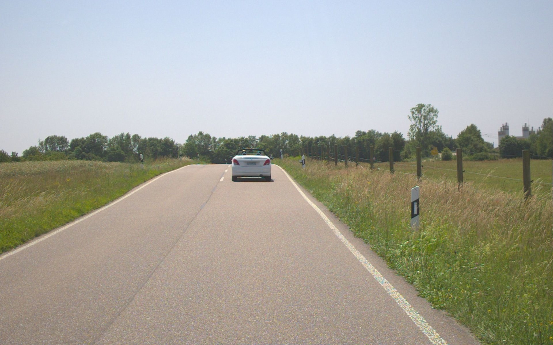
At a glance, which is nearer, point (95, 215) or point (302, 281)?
point (302, 281)

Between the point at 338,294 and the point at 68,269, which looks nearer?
the point at 338,294

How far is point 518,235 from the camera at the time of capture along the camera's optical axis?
1257 cm

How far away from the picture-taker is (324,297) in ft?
33.3

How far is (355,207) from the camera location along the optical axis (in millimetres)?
21710

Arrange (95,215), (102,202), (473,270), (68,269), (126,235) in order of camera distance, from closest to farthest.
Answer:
1. (473,270)
2. (68,269)
3. (126,235)
4. (95,215)
5. (102,202)

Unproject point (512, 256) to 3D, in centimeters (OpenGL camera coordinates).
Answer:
(287, -105, -1190)

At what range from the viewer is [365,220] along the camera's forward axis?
18.5 metres

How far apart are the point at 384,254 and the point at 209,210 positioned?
960cm

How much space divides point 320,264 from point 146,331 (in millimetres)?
5161

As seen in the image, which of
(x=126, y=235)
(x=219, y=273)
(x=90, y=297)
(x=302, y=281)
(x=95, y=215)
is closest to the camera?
(x=90, y=297)

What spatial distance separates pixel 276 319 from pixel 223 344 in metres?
1.22

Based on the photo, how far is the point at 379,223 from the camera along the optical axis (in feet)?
58.6

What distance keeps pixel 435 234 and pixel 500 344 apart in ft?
21.3

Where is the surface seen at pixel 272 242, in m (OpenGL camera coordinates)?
(-0.03, -1.20, -16.25)

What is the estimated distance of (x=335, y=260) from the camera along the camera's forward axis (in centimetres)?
1362

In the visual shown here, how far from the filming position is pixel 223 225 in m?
19.5

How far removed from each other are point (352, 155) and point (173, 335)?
3876 cm

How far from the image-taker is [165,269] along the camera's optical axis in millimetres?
12590

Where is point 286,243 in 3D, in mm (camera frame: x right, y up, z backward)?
(195, -1209, -15979)

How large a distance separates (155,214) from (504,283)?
1368 cm

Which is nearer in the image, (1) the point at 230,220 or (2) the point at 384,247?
(2) the point at 384,247

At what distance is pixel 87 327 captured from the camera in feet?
28.4
